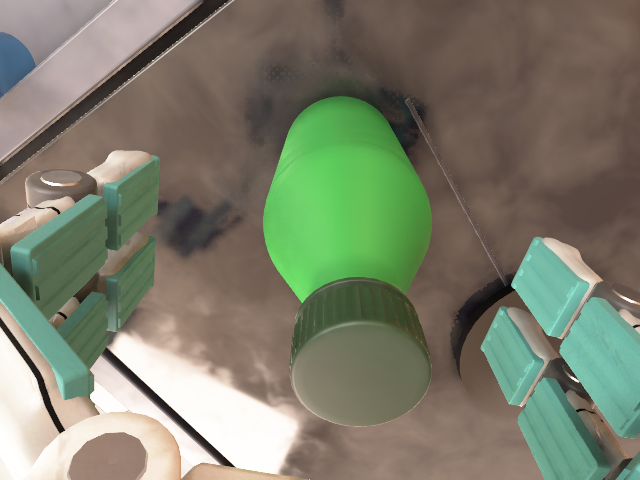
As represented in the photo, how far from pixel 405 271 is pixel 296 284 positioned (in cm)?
3.3

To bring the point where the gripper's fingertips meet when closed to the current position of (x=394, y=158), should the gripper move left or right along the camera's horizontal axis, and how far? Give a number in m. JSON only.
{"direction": "right", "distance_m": 0.020}

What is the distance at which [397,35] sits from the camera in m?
0.225

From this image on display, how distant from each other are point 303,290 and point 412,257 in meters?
0.036

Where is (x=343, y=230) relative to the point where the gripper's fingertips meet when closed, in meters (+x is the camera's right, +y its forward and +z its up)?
(0.001, -0.023, 0.010)

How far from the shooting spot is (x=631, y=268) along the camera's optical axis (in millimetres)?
282

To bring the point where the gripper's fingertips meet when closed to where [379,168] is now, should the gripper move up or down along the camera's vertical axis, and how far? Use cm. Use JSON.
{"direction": "up", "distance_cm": 3.0}

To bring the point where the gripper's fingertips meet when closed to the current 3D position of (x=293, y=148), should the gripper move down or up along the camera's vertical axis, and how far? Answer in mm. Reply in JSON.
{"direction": "up", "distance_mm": 44}

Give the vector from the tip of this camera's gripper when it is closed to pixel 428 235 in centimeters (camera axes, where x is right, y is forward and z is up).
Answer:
(3.3, 0.7, 0.9)

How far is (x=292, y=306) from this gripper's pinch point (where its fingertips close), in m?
0.161

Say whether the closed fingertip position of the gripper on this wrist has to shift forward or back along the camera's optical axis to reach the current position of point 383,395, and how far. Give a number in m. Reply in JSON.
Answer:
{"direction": "back", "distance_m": 0.049}

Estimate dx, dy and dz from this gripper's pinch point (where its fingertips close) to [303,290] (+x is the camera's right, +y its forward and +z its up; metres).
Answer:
(-0.010, -0.022, -0.008)

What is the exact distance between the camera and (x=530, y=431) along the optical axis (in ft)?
0.408

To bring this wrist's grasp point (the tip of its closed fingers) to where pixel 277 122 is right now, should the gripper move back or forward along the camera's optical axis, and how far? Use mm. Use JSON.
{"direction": "forward", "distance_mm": 98}

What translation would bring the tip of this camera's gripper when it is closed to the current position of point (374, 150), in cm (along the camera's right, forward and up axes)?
(1.3, 0.3, 3.8)

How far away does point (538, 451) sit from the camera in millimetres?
120

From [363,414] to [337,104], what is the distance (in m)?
0.159

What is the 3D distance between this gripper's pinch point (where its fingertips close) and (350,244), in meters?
0.027

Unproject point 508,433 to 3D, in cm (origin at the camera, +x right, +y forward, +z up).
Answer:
(15.1, 35.3, -15.5)

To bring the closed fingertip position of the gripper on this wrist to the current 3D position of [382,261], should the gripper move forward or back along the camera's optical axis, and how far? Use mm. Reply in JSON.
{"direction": "back", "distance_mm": 28}
